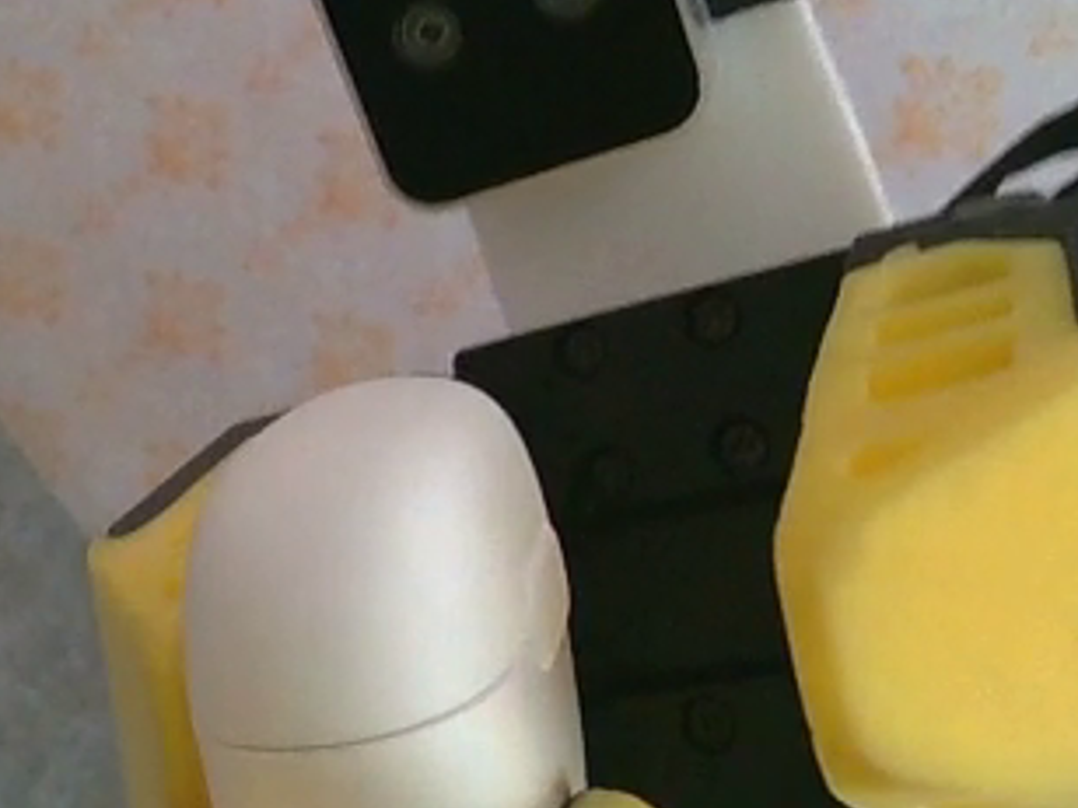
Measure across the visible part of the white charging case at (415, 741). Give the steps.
Real size ≈ 2.5 cm
Endpoints: (200, 762), (580, 726)
Size in pixels = √((580 - 200)² + (762 - 726)²) = 382 px
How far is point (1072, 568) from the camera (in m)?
0.082
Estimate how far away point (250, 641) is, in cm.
7.9
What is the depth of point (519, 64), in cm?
16.7
